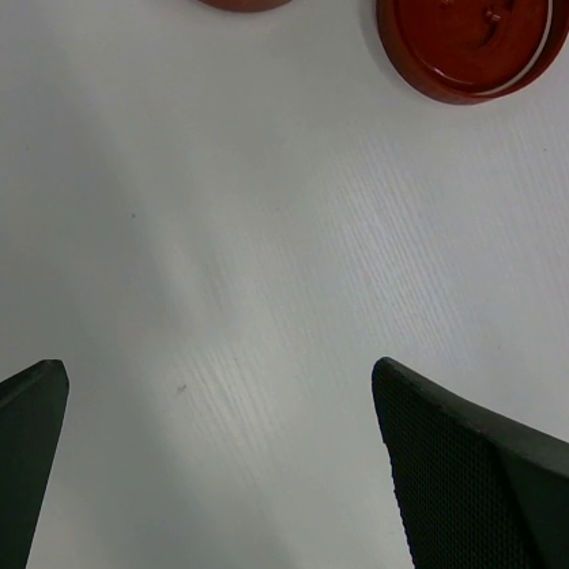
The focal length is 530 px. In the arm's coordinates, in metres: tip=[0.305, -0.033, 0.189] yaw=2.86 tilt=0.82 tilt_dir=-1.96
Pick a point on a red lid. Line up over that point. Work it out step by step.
Red lid: pixel (468, 38)
Going straight down, the gripper lands at: (185, 320)
Offset right in the image ≈ 0.173 m
Offset up in the image ≈ 0.171 m
Image right, in the arm's axes = (cos(yaw), sin(yaw)) = (cos(2.86), sin(2.86)) = (-0.961, 0.278)
Image up, in the arm's axes = (-sin(yaw), cos(yaw)) = (-0.278, -0.961)
Move = offset right · image right + offset up · image up = 0.173 · (-0.961, 0.278) + 0.171 · (-0.278, -0.961) = (-0.214, -0.116) m
New position = tip + move = (0.305, -0.033) + (-0.214, -0.116) = (0.091, -0.149) m
Length of the move = √((-0.214)² + (-0.116)²) = 0.243 m
Lined up already (within 0.02 m)? 0.243 ≥ 0.02, so no
